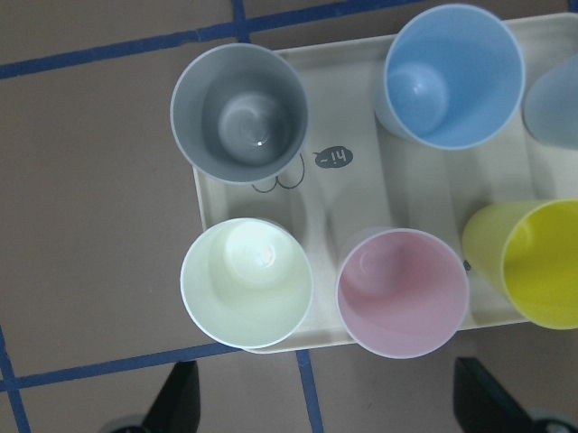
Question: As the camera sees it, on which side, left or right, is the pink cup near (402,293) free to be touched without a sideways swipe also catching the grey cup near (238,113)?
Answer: right

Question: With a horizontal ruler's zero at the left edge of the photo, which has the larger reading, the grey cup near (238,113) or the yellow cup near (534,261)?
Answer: the yellow cup

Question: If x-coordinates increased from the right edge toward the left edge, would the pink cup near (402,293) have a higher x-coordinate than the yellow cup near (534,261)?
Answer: yes

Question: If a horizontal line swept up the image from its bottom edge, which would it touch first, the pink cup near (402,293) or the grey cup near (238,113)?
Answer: the pink cup

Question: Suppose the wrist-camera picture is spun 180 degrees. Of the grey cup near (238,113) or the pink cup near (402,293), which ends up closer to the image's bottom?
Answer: the grey cup

